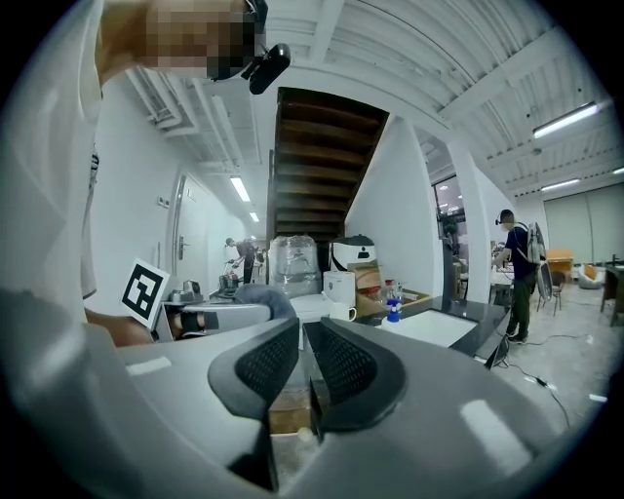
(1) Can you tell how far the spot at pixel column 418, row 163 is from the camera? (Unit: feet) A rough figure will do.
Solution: 4 feet
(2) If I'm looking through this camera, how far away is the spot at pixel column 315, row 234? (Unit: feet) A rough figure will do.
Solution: 9 feet
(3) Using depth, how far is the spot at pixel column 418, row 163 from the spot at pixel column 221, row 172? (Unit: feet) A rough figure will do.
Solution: 9 feet
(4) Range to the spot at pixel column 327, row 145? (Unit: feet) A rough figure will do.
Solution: 5 feet
